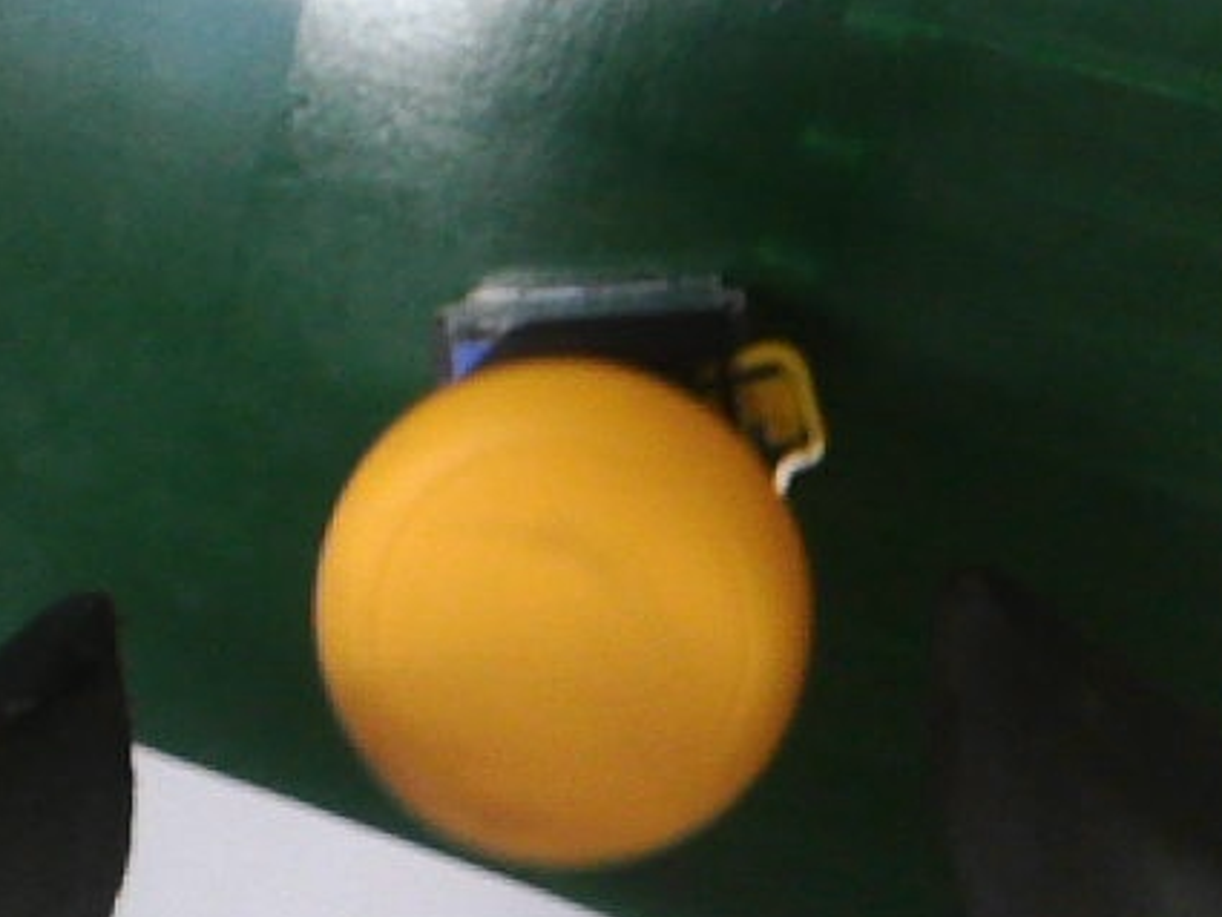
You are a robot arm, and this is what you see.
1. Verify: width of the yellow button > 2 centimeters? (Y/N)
Y
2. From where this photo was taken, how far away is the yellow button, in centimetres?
10.6 centimeters
